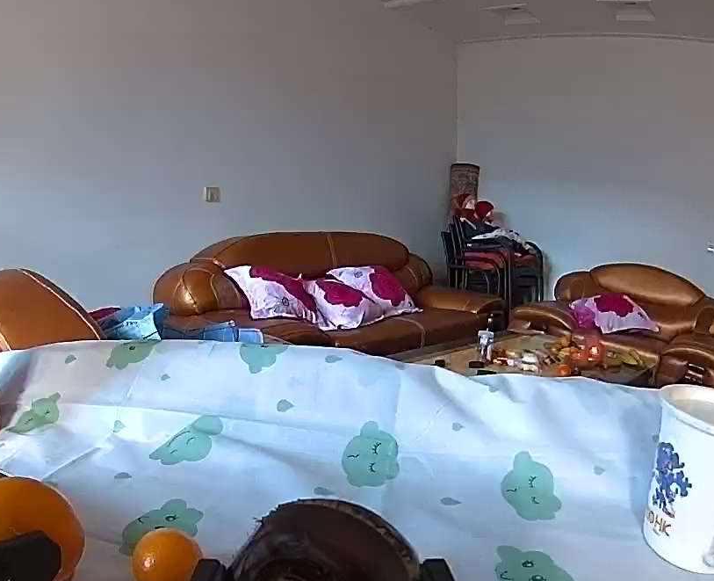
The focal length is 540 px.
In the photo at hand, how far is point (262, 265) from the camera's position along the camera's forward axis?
9.595 ft

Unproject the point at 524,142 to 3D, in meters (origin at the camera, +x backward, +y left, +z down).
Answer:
(-4.334, -1.402, -1.308)

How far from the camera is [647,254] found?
3.718 m

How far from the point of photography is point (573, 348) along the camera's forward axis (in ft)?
6.614

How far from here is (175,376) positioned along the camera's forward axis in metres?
0.457

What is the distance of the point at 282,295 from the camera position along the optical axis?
2551 mm

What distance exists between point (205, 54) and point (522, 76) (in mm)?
2702

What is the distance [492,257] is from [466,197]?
0.749 m

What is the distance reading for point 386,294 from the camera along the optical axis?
3193 millimetres

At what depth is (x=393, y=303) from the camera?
3.159 m

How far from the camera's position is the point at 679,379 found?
2.641m

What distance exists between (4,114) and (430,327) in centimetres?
246.9

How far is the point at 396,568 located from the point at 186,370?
1.312 feet

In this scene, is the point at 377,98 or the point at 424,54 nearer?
the point at 377,98

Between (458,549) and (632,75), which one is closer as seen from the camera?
(458,549)

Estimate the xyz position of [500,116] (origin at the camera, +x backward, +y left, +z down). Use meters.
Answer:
(-4.467, -1.237, -1.573)

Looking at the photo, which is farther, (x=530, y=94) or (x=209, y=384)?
(x=530, y=94)

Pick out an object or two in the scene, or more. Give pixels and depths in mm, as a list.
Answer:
- smaller orange (164,563): 214 mm
